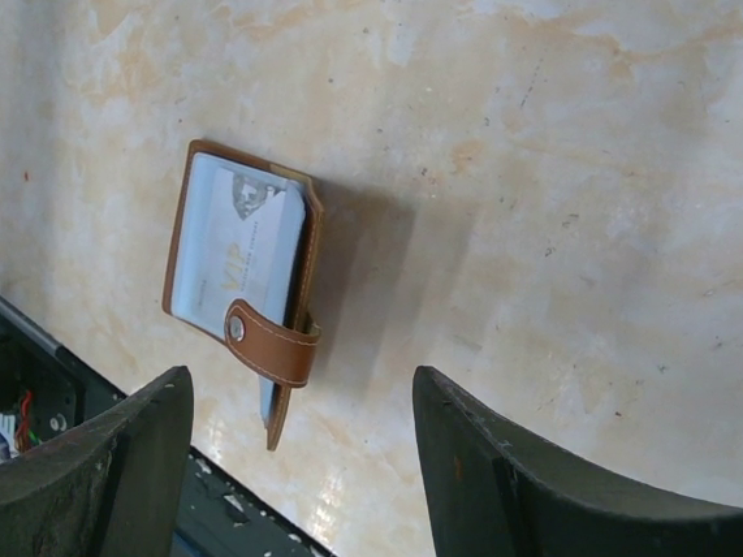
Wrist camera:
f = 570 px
Forward distance along the gripper's pointing direction, fingertips to the white credit card seen at (242,208)?
A) 12.0 inches
B) 5.5 inches
C) 26.0 inches
D) 2.5 inches
Answer: B
You're trying to reach the card holder seen at (273,346). Move left or right?
A) left
B) right
Answer: A
gripper pushed 1.9 inches where it points... still short of the card holder seen at (273,346)?
A) No
B) Yes
Answer: A
Estimate the left/right move needed to align the gripper with the white credit card seen at (242,208).
A) right 1.3 inches
B) left 1.3 inches
Answer: B
